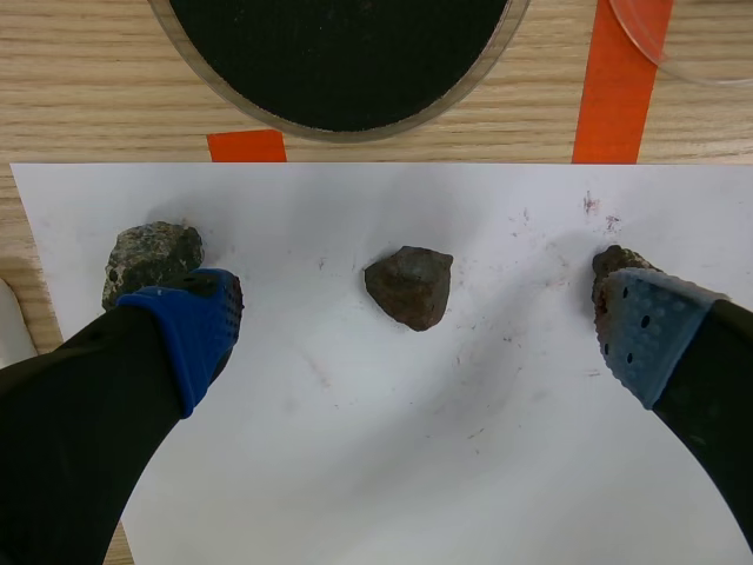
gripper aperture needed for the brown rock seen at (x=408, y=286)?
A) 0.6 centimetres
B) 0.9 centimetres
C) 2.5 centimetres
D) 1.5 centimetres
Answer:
C)
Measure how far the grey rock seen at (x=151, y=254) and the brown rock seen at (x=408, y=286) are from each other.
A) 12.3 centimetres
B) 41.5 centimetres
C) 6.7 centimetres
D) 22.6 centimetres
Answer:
C)
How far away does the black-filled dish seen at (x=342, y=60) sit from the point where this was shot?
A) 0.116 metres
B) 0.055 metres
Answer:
A)
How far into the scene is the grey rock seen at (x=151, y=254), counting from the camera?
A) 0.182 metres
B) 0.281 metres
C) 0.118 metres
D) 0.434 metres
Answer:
C)
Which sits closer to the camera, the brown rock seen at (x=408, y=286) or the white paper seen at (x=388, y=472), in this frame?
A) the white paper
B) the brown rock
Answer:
B)
